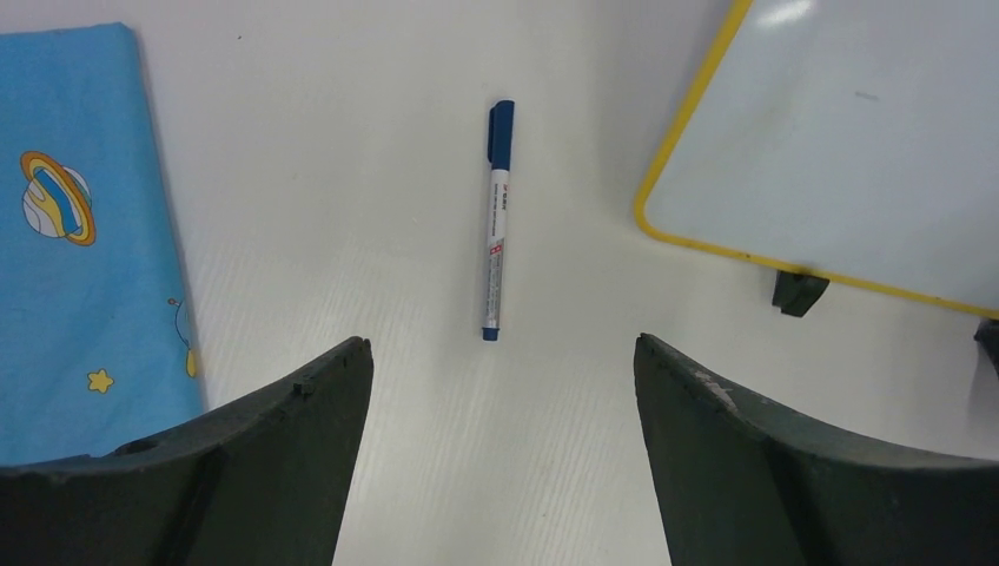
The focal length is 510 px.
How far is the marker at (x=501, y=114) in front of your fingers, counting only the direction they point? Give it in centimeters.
18.6 cm or so.
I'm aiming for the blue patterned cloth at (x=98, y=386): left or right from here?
Left!
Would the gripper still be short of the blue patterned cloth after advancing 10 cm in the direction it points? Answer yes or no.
No.
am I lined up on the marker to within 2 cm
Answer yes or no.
No.
